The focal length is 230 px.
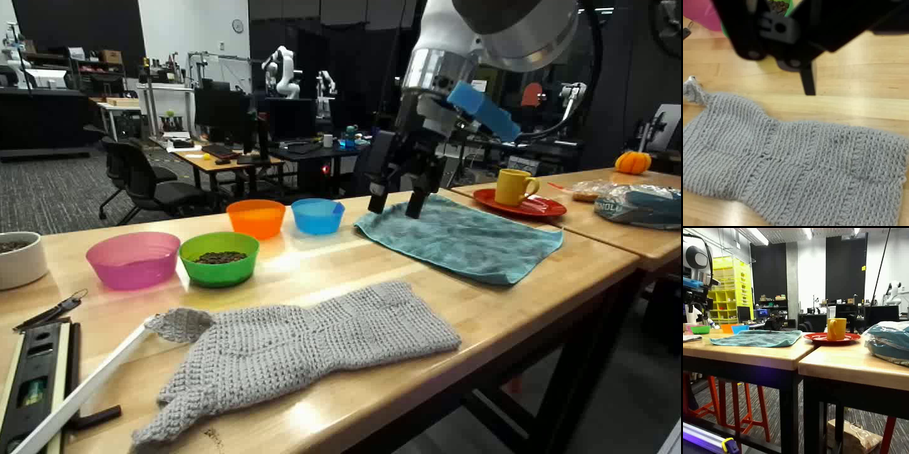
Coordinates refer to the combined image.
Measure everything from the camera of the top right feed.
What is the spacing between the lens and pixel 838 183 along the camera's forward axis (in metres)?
0.229

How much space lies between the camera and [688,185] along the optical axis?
0.930 feet

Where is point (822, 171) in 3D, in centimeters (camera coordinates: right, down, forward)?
(2.8, 6.1, 23.9)

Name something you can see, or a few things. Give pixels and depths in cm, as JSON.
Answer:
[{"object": "grey knitted cloth", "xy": [803, 166], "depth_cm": 24.8}]

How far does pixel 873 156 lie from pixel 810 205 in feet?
0.260

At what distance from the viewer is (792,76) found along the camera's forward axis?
303mm

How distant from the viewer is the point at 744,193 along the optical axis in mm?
257

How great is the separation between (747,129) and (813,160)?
94 millimetres

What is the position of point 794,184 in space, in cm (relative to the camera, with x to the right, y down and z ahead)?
(-0.1, 7.4, 24.2)

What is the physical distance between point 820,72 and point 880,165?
0.445 feet

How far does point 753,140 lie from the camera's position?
282 millimetres

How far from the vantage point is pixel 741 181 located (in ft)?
0.862

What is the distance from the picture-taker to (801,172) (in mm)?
245

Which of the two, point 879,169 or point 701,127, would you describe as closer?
point 879,169

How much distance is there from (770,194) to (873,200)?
106mm

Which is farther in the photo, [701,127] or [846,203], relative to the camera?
[701,127]

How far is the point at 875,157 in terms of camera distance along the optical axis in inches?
8.68
